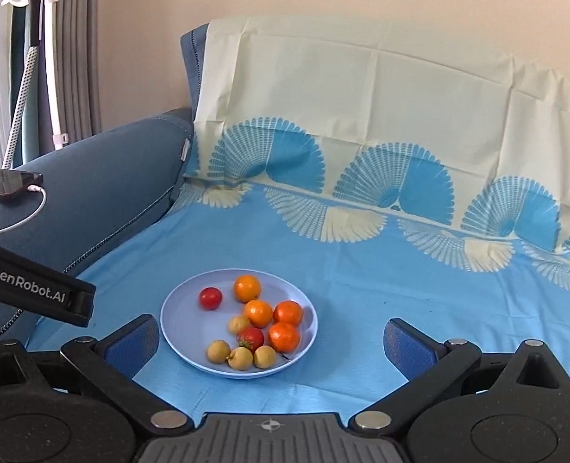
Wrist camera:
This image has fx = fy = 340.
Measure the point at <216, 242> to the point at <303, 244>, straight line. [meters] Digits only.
0.152
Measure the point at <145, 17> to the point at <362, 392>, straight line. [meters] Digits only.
1.099
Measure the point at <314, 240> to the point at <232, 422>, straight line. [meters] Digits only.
0.578
